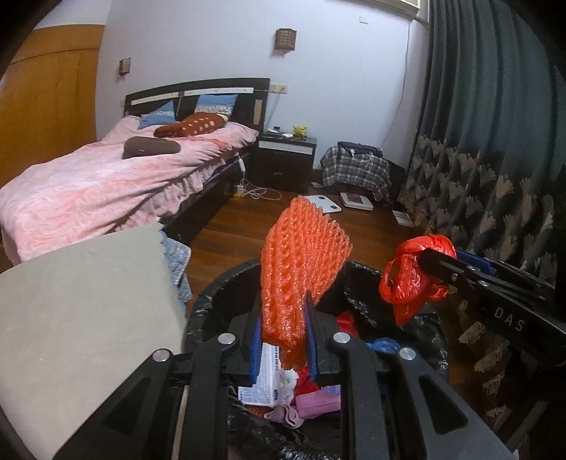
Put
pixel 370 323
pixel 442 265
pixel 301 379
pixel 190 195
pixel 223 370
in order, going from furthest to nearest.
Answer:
pixel 190 195
pixel 370 323
pixel 301 379
pixel 442 265
pixel 223 370

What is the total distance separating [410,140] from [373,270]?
2.066 metres

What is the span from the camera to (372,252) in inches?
50.57

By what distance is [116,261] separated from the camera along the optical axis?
1.000 feet

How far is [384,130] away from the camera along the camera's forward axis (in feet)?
5.731

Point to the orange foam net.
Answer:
(300, 261)

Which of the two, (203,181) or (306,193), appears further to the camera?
(306,193)

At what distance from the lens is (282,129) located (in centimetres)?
191.1

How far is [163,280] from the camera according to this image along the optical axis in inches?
11.82

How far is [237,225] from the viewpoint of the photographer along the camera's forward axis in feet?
4.431

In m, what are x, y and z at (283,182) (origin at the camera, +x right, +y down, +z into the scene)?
(0.001, -0.515, 1.844)

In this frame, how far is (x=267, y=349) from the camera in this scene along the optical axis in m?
0.289

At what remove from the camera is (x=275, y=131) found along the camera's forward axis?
1.849 metres

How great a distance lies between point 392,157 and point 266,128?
128.9cm

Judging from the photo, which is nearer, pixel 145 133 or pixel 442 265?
pixel 442 265

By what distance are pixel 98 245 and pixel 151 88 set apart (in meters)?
2.562

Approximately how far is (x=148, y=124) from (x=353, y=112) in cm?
200.5

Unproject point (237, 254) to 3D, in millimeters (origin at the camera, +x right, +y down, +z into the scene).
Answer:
(-242, 68, 1130)
